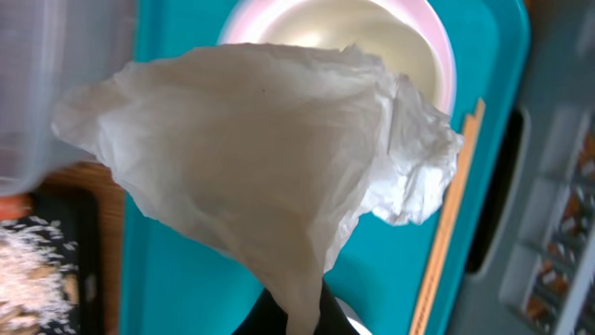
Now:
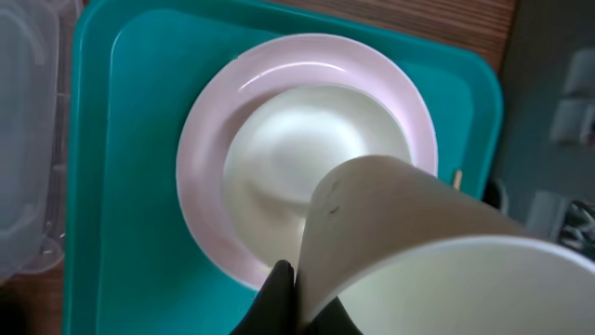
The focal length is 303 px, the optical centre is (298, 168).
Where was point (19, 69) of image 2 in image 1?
out of view
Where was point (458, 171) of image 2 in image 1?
[480, 100]
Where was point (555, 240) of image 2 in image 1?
[576, 155]
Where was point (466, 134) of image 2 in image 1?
[491, 64]
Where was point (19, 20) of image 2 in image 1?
out of view
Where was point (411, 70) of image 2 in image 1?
out of view
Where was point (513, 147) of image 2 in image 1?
[540, 71]
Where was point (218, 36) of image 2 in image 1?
out of view
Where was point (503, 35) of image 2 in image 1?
out of view
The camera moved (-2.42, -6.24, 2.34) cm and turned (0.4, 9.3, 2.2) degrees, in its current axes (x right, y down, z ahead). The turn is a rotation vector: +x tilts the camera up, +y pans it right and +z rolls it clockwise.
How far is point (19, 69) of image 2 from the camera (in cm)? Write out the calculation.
Match in image 1: out of view, so can't triangulate
Estimated depth ≈ 18.3 cm
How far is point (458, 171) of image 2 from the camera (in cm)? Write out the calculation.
Match in image 1: (480, 100)
Lens distortion: small
Corrected for the turn = (480, 100) rotated by (-0.4, -9.3, -2.2) degrees = (416, 102)
Disparity in y = 102 - 171 = -69 px
Pixels from centre = 102 - 168 = -66 px
Depth = (focal length · move down - pixels from centre · move ahead) / disparity = (303 · (-6.24) - (-66) · 2.34) / (-69) = (-1890.72 - (-154.44)) / (-69) = -1736.28 / (-69) = 25.2 cm
